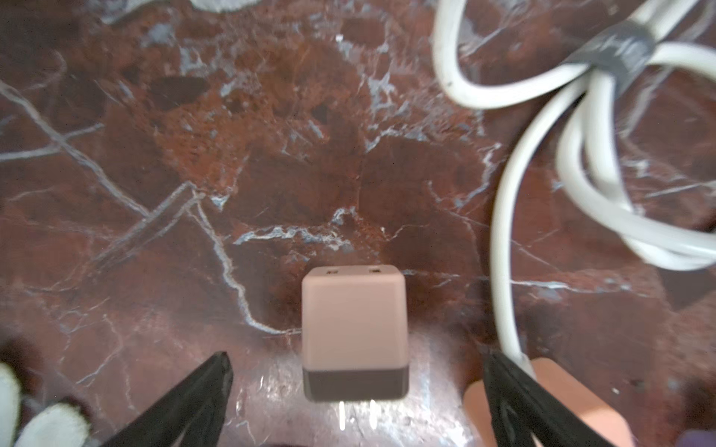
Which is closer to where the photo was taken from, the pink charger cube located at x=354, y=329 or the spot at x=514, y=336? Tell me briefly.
Going with the pink charger cube located at x=354, y=329.

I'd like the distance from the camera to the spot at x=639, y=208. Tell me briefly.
The camera is 11.8 cm from the spot at x=639, y=208.

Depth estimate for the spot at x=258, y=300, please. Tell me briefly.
Around 11.9 cm.

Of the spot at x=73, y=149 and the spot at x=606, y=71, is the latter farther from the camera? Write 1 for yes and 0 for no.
0

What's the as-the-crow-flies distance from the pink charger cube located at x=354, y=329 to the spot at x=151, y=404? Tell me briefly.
The distance is about 11.1 cm.

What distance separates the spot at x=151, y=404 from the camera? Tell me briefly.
About 12.1 cm from the camera.

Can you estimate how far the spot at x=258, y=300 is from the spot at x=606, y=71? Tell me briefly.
It comes to 16.8 cm.

